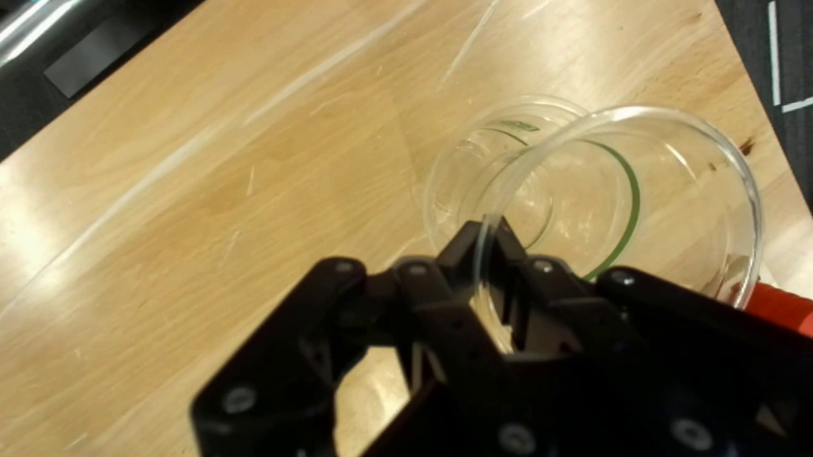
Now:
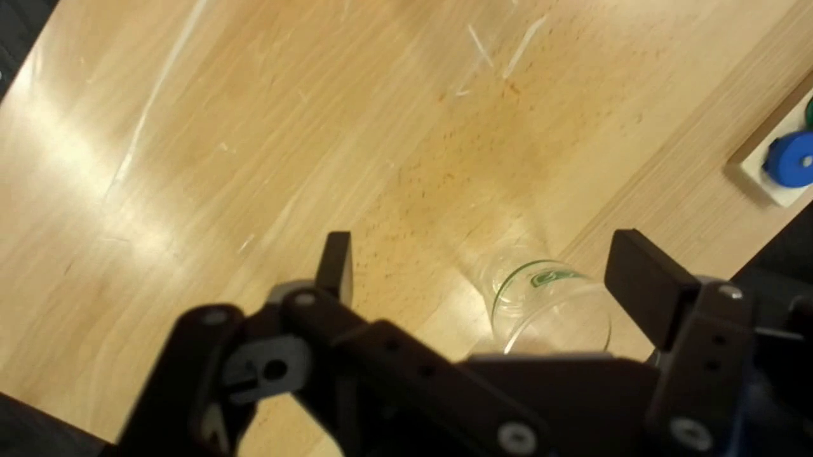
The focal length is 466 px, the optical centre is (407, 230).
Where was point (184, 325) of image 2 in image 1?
on the gripper
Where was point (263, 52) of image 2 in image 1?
[147, 267]
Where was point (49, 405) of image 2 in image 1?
out of view
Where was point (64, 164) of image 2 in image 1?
out of view
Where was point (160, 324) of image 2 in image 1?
out of view
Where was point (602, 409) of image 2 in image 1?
on the gripper
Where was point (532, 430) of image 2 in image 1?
on the gripper
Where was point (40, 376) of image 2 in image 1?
out of view
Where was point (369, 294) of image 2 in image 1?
out of view
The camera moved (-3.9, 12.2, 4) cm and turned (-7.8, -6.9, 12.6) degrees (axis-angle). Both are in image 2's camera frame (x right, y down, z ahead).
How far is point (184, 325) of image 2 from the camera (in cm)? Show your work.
Same point in image 1: it moves with the camera, so can't triangulate
Depth ~ 10.1 cm
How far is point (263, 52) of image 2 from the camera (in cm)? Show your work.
Same point in image 1: (147, 267)
Lens distortion: small
With the camera's turn undone = (147, 267) rotated by (7.8, 6.9, -12.6) degrees = (224, 250)
Disparity in y = 250 - 52 = 198 px
Pixels from centre = 250 - 230 = 20 px
Depth = (focal length * move down - pixels from centre * move ahead) / disparity = (466 * 12.2 - 20 * 4) / 198 = (5685.2 - 80) / 198 = 5605.2 / 198 = 28.3 cm
